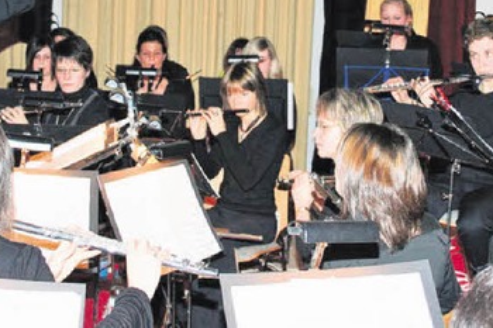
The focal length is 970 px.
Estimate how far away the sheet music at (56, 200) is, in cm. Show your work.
Edge pixels: (13, 200), (99, 200)
Actual size: about 28.7 cm
Size in pixels = 99 - 13 = 86 px
Depth = focal length * actual size / size in pixels = 970 * 28.7 / 86 = 323.7 cm
